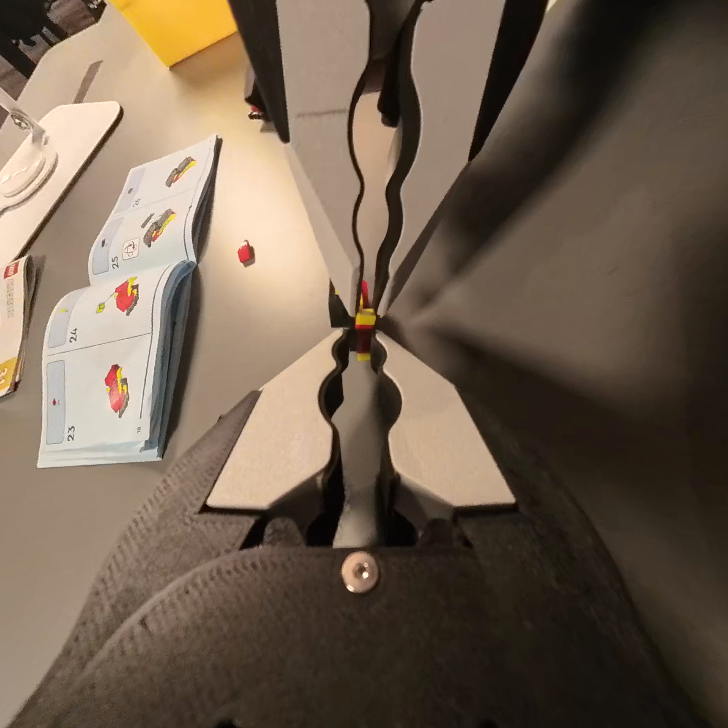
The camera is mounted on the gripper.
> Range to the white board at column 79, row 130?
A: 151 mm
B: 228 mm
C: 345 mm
C
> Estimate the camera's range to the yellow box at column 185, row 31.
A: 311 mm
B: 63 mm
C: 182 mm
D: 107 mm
A
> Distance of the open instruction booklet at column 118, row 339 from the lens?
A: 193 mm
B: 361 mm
A
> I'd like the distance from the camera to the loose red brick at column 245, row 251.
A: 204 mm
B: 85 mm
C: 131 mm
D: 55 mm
A
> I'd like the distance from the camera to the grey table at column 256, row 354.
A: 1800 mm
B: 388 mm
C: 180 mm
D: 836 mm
C
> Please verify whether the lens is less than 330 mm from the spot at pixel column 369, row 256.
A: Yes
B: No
A
